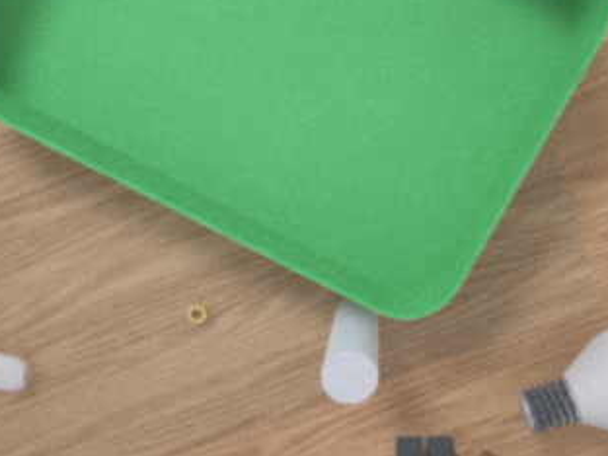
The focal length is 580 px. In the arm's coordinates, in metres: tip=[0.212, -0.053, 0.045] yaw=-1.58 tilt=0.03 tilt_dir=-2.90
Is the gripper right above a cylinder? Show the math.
Cylinder: at (351, 353)
Where the gripper would land: (403, 318)
Error right in the picture ≈ -0.023 m
Error up in the picture ≈ -0.003 m
Picture right, in the arm's axes = (cos(yaw), sin(yaw)) = (cos(-1.58), sin(-1.58)) = (-0.009, -1.000)
Picture up, in the arm's axes = (-sin(yaw), cos(yaw)) = (1.000, -0.009)
Move = error right × picture right + error up × picture up = -0.023 × (-0.009, -1.000) + (-0.003) × (1.000, -0.009) = (-0.003, 0.023) m
New position = tip + move = (0.212, -0.053) + (-0.003, 0.023) = (0.209, -0.030) m
Length of the move = √((-0.003)² + 0.023²) = 0.023 m
Lined up (within 0.02 m)? 0.023 ≥ 0.02, so no
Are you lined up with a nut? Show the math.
Nut: at (191, 312)
Where the gripper would land: (403, 318)
Error right in the picture ≈ -0.115 m
Error up in the picture ≈ -0.009 m
Picture right, in the arm's axes = (cos(yaw), sin(yaw)) = (cos(-1.58), sin(-1.58)) = (-0.009, -1.000)
Picture up, in the arm's axes = (-sin(yaw), cos(yaw)) = (1.000, -0.009)
Move = error right × picture right + error up × picture up = -0.115 × (-0.009, -1.000) + (-0.009) × (1.000, -0.009) = (-0.008, 0.115) m
New position = tip + move = (0.212, -0.053) + (-0.008, 0.115) = (0.204, 0.062) m
Length of the move = √((-0.008)² + 0.115²) = 0.115 m
Lined up (within 0.02 m)? 0.115 ≥ 0.02, so no
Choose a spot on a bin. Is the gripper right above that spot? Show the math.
Bin: at (275, 67)
Where the gripper would land: (403, 318)
Error right in the picture ≈ -0.061 m
Error up in the picture ≈ 0.118 m
Picture right, in the arm's axes = (cos(yaw), sin(yaw)) = (cos(-1.58), sin(-1.58)) = (-0.009, -1.000)
Picture up, in the arm's axes = (-sin(yaw), cos(yaw)) = (1.000, -0.009)
Move = error right × picture right + error up × picture up = -0.061 × (-0.009, -1.000) + 0.118 × (1.000, -0.009) = (0.119, 0.060) m
New position = tip + move = (0.212, -0.053) + (0.119, 0.060) = (0.331, 0.007) m
Length of the move = √(0.119² + 0.060²) = 0.133 m
Lined up (within 0.02 m)? 0.133 ≥ 0.02, so no
